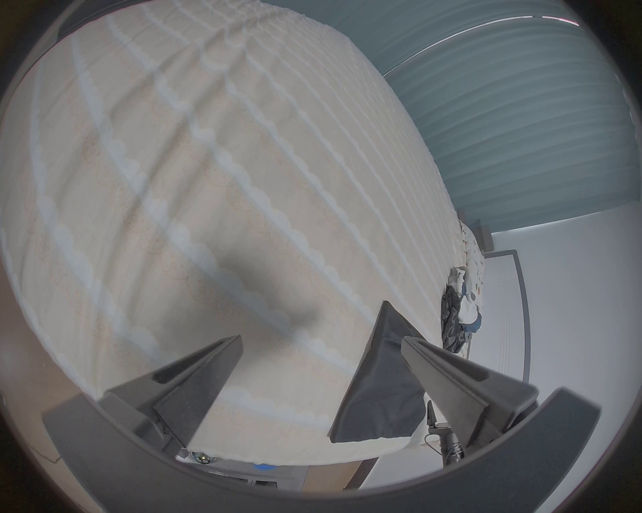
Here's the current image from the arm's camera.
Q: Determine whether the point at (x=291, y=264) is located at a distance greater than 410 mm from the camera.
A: no
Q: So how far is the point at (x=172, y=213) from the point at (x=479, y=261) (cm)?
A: Looks like 166.3 cm.
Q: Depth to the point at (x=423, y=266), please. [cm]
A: Its depth is about 41.4 cm.
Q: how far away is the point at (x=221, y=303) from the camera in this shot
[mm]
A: The point at (x=221, y=303) sits about 123 mm away.
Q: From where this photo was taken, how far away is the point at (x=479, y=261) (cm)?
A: The depth is 106.0 cm.
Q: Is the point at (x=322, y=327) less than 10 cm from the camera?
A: no
